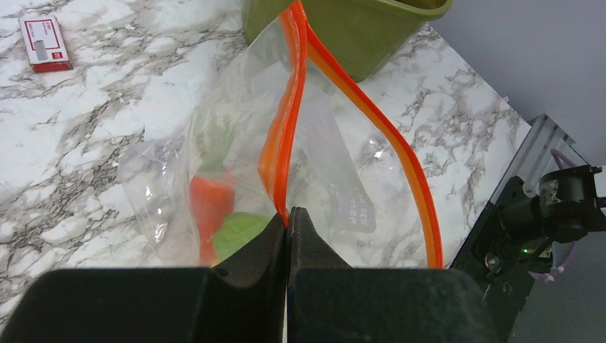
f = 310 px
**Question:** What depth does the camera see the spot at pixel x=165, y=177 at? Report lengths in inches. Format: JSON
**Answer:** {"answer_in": 14.4}

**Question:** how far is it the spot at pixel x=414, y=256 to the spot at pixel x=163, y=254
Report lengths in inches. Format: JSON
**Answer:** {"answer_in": 13.0}

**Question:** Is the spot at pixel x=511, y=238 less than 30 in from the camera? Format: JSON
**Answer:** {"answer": true}

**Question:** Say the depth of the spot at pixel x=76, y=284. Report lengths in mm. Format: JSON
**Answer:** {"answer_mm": 33}

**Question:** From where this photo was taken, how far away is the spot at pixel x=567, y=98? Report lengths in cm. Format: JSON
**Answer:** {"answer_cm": 61.6}

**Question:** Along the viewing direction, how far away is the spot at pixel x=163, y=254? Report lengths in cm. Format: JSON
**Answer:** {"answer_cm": 33.7}

